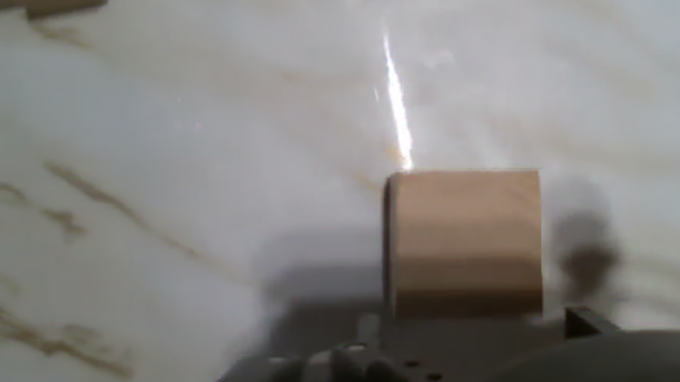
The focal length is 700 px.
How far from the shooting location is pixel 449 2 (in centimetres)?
28.3

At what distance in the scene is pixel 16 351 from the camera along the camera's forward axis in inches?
11.42

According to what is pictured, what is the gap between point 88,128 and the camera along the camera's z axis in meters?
0.289

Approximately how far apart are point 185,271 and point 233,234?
25 millimetres

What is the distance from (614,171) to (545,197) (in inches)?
1.17

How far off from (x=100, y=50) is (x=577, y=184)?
203 mm

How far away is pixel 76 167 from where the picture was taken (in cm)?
29.0

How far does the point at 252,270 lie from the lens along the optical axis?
28.6 centimetres

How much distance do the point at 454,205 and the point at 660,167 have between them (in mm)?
103

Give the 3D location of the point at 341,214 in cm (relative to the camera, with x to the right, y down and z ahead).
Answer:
(0.1, 1.0, 28.5)

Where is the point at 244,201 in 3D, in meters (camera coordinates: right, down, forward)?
(-0.039, 0.004, 0.286)

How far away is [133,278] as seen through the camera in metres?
0.288

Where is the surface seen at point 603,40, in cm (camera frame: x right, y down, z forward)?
(10.7, -6.1, 28.0)

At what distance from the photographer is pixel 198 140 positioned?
0.287m

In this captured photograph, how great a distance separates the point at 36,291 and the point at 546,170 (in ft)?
0.701

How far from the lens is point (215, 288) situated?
0.287m

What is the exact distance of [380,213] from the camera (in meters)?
0.284

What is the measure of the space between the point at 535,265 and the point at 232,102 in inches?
5.40
